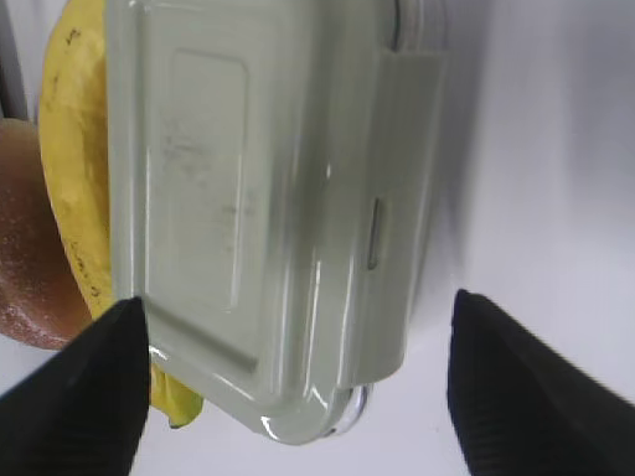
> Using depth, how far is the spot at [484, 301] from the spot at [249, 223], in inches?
About 2.7 in, straight-line.
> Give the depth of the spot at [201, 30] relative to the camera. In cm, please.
The depth is 15.6 cm.
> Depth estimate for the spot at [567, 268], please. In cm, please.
The spot at [567, 268] sits about 17.1 cm away.
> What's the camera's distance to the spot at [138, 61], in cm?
It's 17.5 cm away.
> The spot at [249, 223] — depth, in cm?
Estimated at 16.1 cm.
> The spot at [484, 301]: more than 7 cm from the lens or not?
yes
